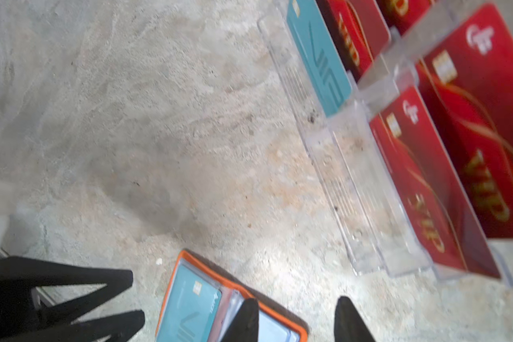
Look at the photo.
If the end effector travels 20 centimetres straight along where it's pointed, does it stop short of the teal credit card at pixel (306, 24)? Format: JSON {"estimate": false}
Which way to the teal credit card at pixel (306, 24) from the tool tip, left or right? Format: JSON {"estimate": "right"}
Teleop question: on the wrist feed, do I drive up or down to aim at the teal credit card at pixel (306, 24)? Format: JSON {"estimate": "up"}
